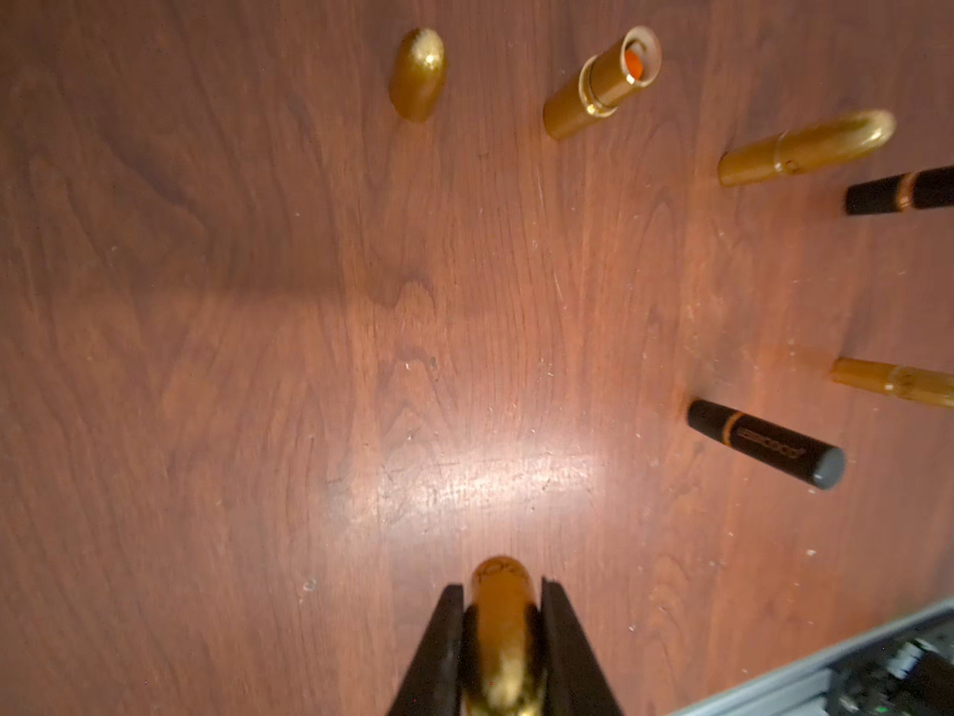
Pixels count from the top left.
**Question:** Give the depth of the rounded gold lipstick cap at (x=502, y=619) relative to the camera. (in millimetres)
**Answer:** Estimated at 75 millimetres.

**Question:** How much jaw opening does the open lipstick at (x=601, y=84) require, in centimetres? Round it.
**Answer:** That'd be about 2 centimetres.

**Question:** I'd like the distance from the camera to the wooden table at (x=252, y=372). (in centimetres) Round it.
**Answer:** Estimated at 17 centimetres.

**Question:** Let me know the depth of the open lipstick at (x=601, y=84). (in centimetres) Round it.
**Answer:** Somewhere near 15 centimetres.

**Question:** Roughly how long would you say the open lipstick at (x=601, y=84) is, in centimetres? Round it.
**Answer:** I make the open lipstick at (x=601, y=84) about 6 centimetres.

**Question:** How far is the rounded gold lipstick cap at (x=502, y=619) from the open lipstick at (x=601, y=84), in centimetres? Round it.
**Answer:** Looks like 16 centimetres.

